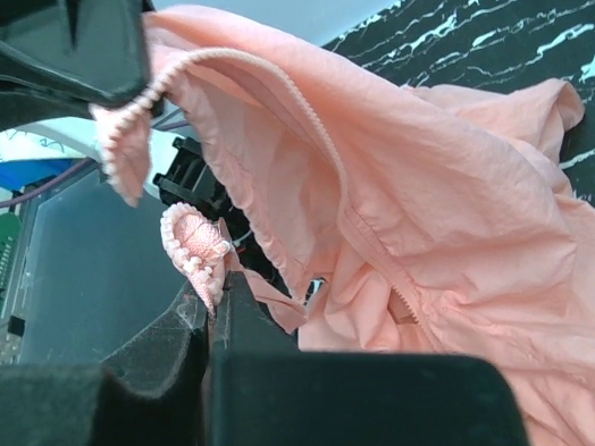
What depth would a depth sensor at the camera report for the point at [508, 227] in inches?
~12.4 in
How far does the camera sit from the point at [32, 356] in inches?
~29.0 in
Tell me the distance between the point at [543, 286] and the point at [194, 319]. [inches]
~12.1 in
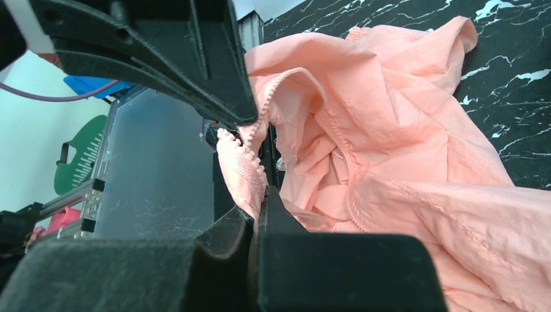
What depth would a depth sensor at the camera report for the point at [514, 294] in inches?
~8.4 in
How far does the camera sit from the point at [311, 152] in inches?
~14.6 in
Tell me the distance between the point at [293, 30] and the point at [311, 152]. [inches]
~13.3 in
